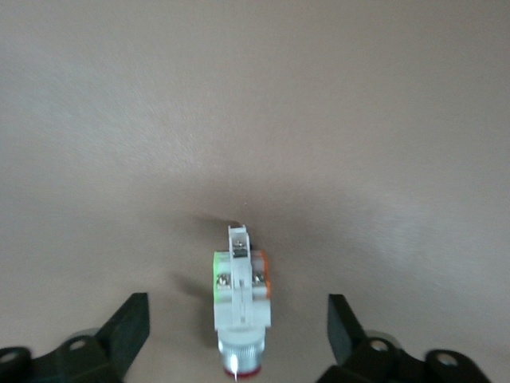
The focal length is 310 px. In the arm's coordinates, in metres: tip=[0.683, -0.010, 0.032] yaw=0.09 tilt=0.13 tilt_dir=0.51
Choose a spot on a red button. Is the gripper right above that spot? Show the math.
Red button: pixel (240, 309)
Where the gripper would land: (238, 311)
Offset right in the picture ≈ 0.001 m
Offset up in the picture ≈ 0.002 m
Picture right, in the arm's axes = (cos(yaw), sin(yaw)) = (cos(0.09), sin(0.09)) = (0.996, 0.090)
Picture up, in the arm's axes = (-sin(yaw), cos(yaw)) = (-0.090, 0.996)
Move = offset right × picture right + offset up × picture up = 0.001 × (0.996, 0.090) + 0.002 × (-0.090, 0.996) = (0.001, 0.002) m
New position = tip + move = (0.683, -0.010) + (0.001, 0.002) = (0.684, -0.008) m
Length of the move = √(0.001² + 0.002²) = 0.002 m
Lined up (within 0.02 m)? 0.002 < 0.02, so yes
